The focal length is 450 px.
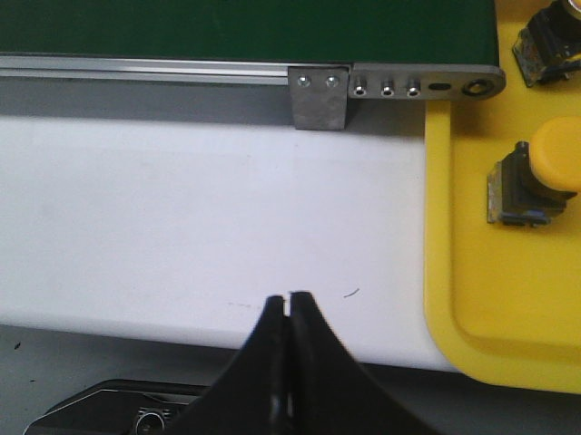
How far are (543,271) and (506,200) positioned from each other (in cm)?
5.1

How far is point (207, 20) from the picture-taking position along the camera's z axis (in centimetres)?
25.0

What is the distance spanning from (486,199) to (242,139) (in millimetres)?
162

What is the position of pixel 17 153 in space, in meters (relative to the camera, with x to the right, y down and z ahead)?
(-0.188, -0.037, 0.315)

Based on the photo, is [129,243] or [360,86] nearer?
[360,86]

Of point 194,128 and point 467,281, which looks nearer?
point 467,281

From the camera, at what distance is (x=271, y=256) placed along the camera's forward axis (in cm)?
27.9

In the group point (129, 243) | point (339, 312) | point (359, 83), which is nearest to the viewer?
point (359, 83)

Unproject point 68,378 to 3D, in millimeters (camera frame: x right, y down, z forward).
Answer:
(-448, 351, 922)

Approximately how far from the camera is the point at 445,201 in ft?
0.827

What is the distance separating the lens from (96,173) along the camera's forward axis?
30.6 cm

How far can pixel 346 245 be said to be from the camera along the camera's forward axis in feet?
0.910

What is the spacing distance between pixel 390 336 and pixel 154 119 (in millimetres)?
213

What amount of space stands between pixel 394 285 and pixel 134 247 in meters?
0.164

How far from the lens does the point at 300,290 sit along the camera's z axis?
0.888 ft

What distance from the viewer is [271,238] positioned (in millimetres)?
283

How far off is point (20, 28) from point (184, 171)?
0.122 meters

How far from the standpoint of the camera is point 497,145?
0.290 meters

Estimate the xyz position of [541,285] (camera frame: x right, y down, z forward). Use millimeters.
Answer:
(146, 45, 260)

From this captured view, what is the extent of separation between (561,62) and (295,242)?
192 millimetres

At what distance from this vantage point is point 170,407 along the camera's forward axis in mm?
809

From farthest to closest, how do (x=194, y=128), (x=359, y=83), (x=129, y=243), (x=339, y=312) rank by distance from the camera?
(x=194, y=128) → (x=129, y=243) → (x=339, y=312) → (x=359, y=83)

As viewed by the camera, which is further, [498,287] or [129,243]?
[129,243]
